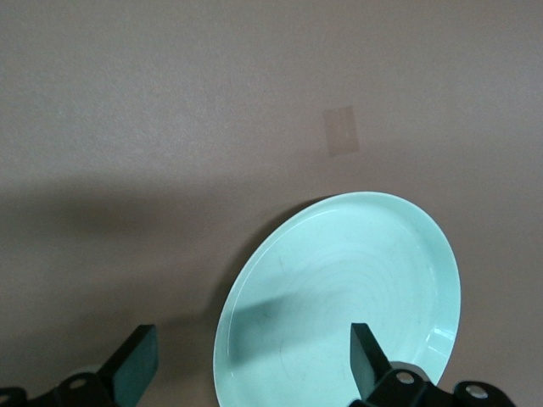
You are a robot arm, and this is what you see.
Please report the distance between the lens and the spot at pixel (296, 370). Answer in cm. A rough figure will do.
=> About 21 centimeters.
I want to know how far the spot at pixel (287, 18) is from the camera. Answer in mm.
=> 186 millimeters, roughly.
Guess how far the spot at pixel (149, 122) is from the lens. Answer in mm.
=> I'd estimate 165 millimeters.
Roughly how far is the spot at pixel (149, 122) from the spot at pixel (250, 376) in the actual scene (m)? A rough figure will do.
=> I'd say 0.16 meters.
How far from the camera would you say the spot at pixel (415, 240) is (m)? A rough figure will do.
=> It's 0.23 meters away.
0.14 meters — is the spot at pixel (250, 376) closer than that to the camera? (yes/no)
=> No
